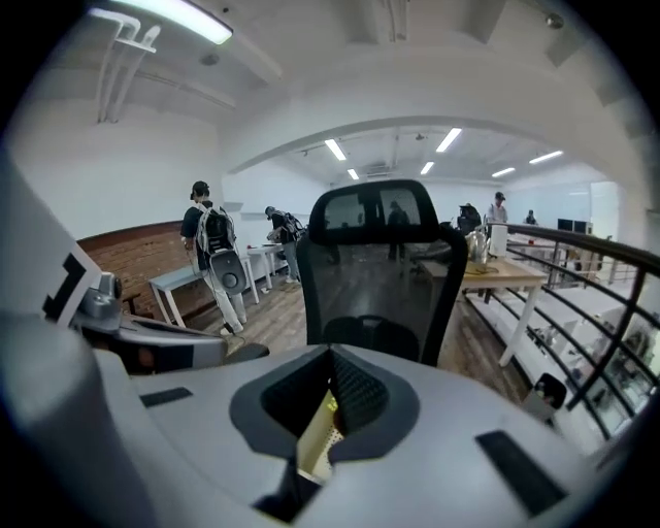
<question>Pixel <209, 213> — depth? Roughly is fine.</question>
<answer>The camera is 1.1 m from pixel <209, 213>.</answer>
<question>Would you say pixel <222, 150> sits under 0.9 m away from the camera?</question>
<answer>No</answer>
<question>Depth of pixel <439, 277> from the viewer? Roughly is fine.</question>
<answer>Estimated at 0.4 m.</answer>
<question>Need the farther of pixel <229, 219> and pixel <296, 291> from the camera.</question>
<answer>My answer is pixel <296, 291>.</answer>
<question>Is it pixel <469, 222> or pixel <337, 226> that's farther from the camera?</question>
<answer>Pixel <469, 222> is deeper.</answer>
<question>distance from pixel <222, 150> to pixel <209, 213>? Roughly is fine.</question>
<answer>Best guess: 1.6 m.</answer>
<question>What is the distance between pixel <296, 291> and pixel <469, 222>, measured point to point? Roughly is fine.</question>
<answer>approx 2.6 m</answer>
